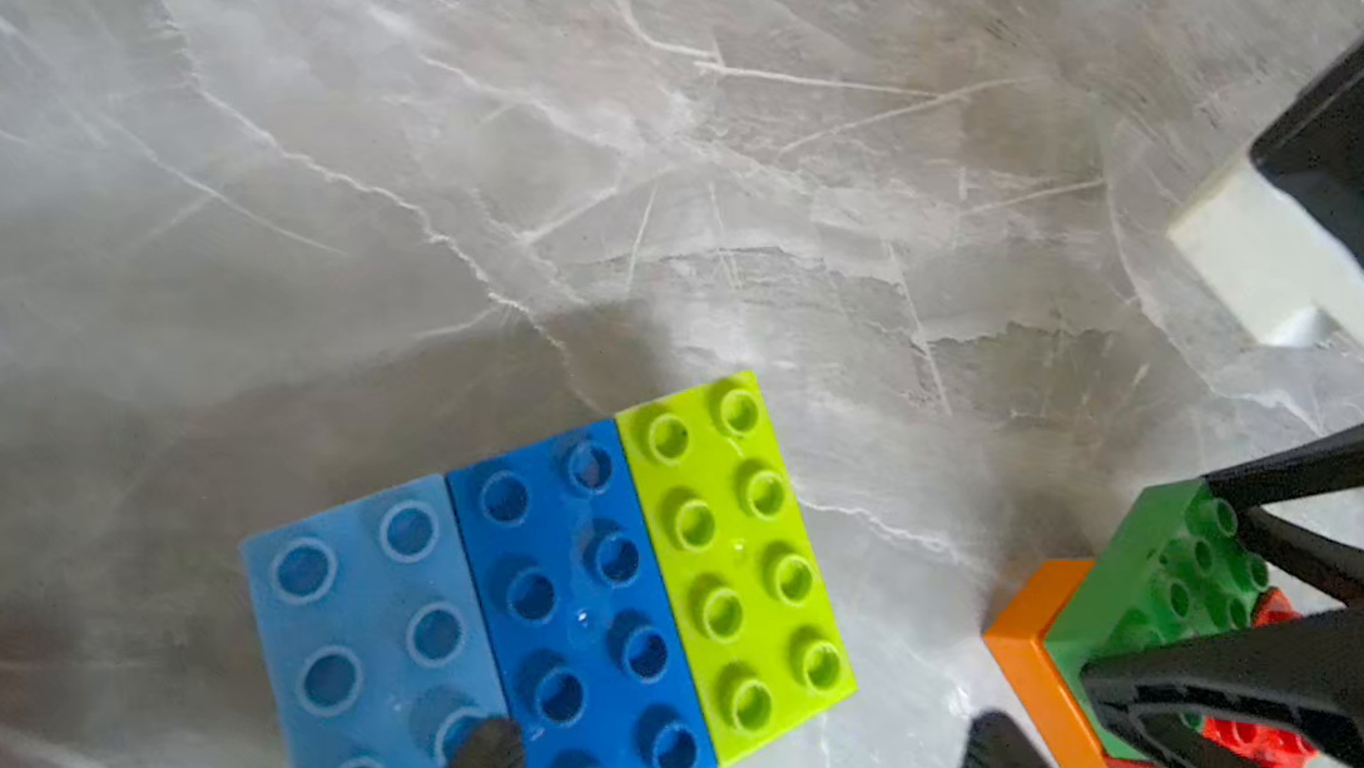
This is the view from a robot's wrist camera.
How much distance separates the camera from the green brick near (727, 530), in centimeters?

The green brick near (727, 530) is at a depth of 16.4cm.

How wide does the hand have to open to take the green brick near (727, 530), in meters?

The breadth of the green brick near (727, 530) is about 0.030m.

